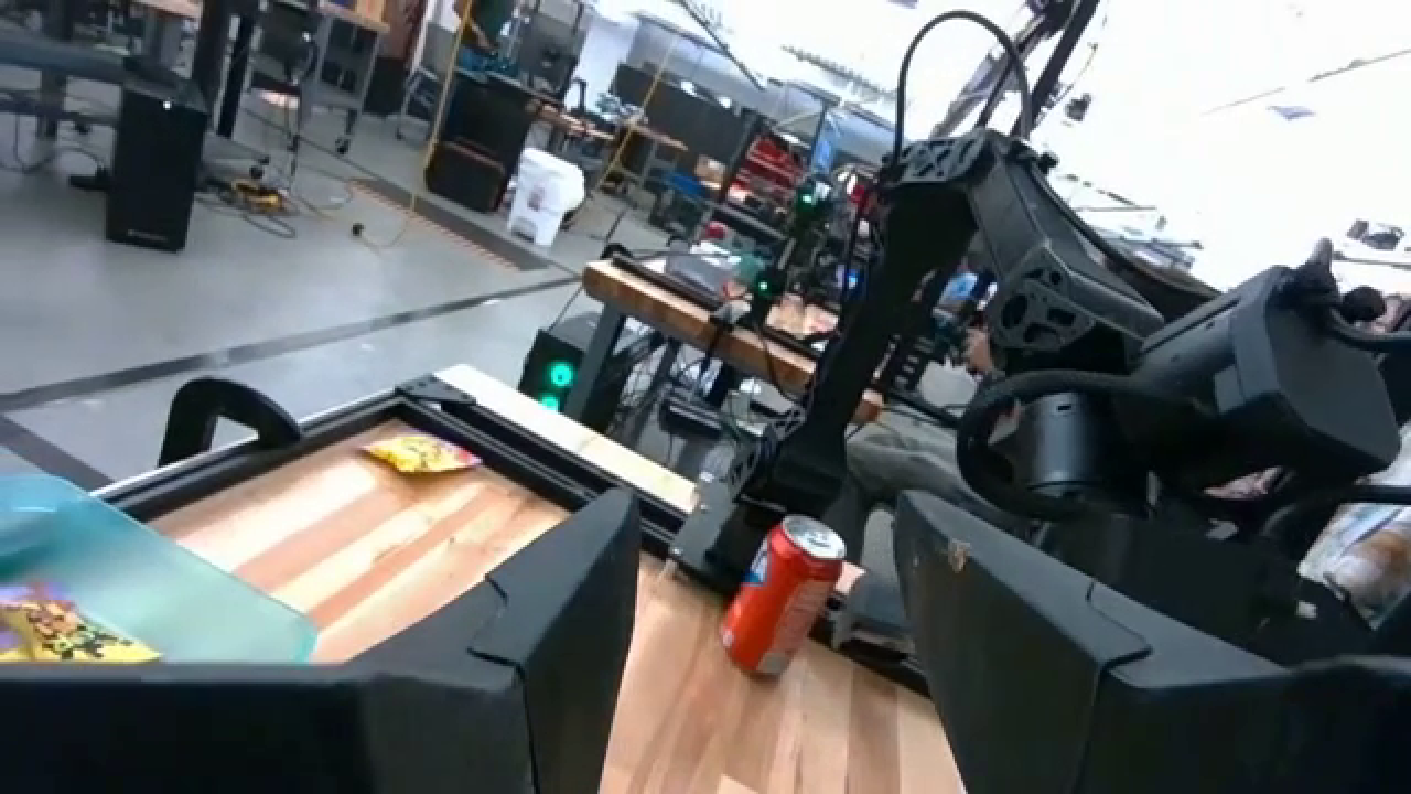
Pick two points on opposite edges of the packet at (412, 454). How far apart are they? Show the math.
Physical size ≈ 9.1 cm
Endpoints: (371, 454), (472, 454)
Apparent size = 472 - 371 = 101 px
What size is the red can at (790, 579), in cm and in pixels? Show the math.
Physical size ≈ 13.1 cm
Endpoints: (743, 666), (821, 523)
Apparent size = √((821 - 743)² + (666 - 523)²) = 163 px
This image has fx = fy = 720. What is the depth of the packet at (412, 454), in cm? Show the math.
Depth = focal length · physical size / apparent size = 720 · 9.1 / 101 = 64.9 cm
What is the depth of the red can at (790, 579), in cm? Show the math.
Depth = focal length · physical size / apparent size = 720 · 13.1 / 163 = 57.9 cm
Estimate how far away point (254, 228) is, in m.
3.381
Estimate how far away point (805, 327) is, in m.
1.876
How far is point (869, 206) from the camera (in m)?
0.592
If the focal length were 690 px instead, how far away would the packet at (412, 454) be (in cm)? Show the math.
Depth = focal length · physical size / apparent size = 690 · 9.1 / 101 = 62.2 cm
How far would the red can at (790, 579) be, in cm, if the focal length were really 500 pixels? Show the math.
Depth = focal length · physical size / apparent size = 500 · 13.1 / 163 = 40.2 cm
